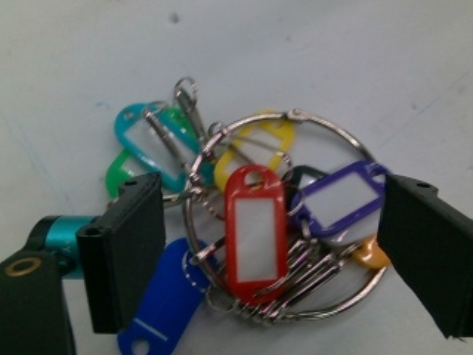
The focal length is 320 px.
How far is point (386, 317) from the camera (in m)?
0.13
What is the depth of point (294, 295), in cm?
11.6
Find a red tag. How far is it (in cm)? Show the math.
Location: (257, 252)
Edges: (255, 164), (258, 303)
Span in pixels = √((258 − 255)² + (303 − 164)²) = 139 px
True span ≈ 4.9 cm
Depth = focal length × true span ÷ span in pixels = 320 × 4.9 ÷ 139 = 11.3 cm
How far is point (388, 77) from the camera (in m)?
0.16
